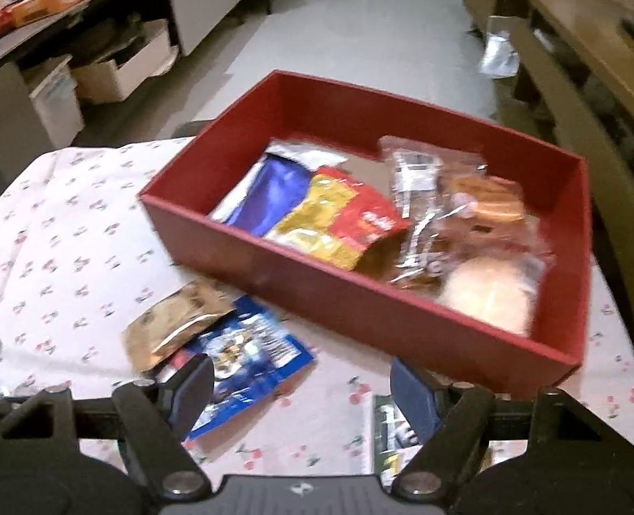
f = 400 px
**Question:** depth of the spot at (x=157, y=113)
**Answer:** Its depth is about 96.4 centimeters.

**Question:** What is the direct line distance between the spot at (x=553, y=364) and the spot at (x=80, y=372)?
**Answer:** Looks like 29.5 centimeters.

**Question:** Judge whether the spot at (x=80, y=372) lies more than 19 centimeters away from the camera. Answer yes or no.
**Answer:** yes

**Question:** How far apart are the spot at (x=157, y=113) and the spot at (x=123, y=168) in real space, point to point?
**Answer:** Roughly 70.1 centimeters.

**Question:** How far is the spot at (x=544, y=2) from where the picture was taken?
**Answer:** Its depth is about 43.0 centimeters.

